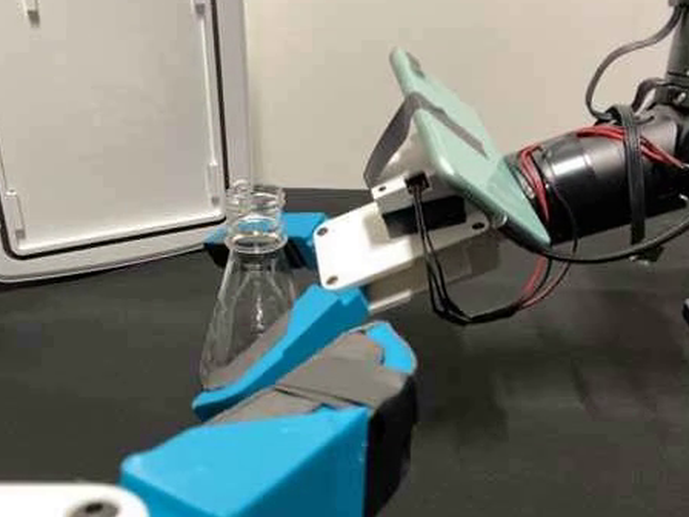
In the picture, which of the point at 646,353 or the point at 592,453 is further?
the point at 646,353

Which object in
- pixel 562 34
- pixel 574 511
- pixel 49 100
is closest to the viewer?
pixel 574 511

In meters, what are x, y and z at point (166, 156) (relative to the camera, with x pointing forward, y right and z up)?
(0.621, -0.163, 0.094)

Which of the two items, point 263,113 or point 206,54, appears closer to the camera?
point 206,54

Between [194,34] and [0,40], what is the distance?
159 mm

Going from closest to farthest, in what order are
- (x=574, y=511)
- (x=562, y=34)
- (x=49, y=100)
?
(x=574, y=511)
(x=49, y=100)
(x=562, y=34)

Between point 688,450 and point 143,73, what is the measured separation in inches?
19.17

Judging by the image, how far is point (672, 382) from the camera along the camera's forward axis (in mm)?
459

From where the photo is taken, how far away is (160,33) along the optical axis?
23.11 inches

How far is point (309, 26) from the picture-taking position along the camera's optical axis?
2.578 ft

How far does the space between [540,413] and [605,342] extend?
11.3 cm

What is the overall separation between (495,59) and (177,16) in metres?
0.36

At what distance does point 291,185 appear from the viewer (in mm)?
854

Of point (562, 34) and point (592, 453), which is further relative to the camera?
point (562, 34)

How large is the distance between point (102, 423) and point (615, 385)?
0.32 m

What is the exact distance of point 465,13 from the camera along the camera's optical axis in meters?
0.77

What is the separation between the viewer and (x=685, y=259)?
25.70 inches

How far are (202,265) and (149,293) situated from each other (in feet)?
0.23

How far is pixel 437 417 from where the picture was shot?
16.30 inches

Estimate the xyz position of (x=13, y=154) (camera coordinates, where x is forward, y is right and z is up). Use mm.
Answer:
(552, -274, 86)

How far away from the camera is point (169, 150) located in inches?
24.45

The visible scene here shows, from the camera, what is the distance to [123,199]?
2.013 feet

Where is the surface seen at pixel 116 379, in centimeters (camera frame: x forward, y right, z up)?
(44.5, -15.2, -8.0)
